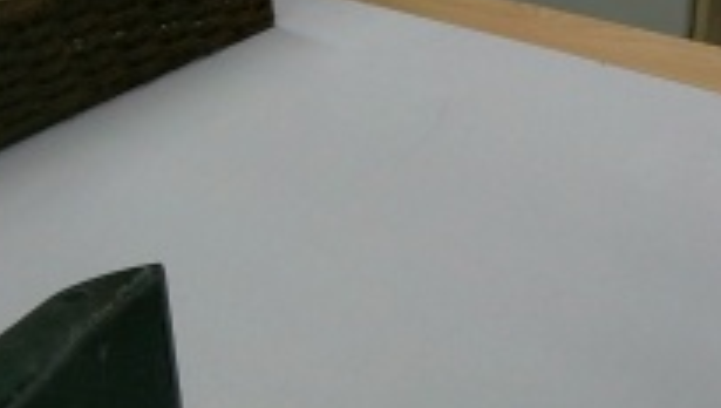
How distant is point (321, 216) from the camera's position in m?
0.37

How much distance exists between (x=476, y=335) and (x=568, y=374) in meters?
0.04

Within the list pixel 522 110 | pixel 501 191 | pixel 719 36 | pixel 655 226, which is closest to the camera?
pixel 655 226

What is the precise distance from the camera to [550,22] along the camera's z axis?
55.5 centimetres

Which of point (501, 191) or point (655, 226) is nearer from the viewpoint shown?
point (655, 226)

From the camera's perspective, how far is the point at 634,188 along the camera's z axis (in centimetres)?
34.9

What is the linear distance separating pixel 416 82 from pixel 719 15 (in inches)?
50.24

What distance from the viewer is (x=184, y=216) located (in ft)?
1.28

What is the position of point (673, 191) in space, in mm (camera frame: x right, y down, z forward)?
(146, -6, 341)

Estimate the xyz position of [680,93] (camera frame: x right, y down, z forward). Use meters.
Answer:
(0.179, -0.062, 0.411)

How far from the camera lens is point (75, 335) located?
0.251 feet

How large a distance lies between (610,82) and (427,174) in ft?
0.43

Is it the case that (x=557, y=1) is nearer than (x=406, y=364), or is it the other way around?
(x=406, y=364)

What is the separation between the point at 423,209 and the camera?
1.189 ft

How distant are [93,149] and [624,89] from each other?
302mm

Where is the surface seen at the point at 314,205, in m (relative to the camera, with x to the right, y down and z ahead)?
(-0.021, 0.001, 0.378)

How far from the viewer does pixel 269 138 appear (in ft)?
1.44

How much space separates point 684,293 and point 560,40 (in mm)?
287

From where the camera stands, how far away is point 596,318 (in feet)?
0.94

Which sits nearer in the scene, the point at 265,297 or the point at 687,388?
the point at 687,388

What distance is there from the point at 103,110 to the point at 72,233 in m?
0.13

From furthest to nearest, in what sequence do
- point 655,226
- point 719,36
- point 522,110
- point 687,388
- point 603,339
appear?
point 719,36 → point 522,110 → point 655,226 → point 603,339 → point 687,388

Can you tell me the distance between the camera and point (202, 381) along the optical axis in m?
0.30
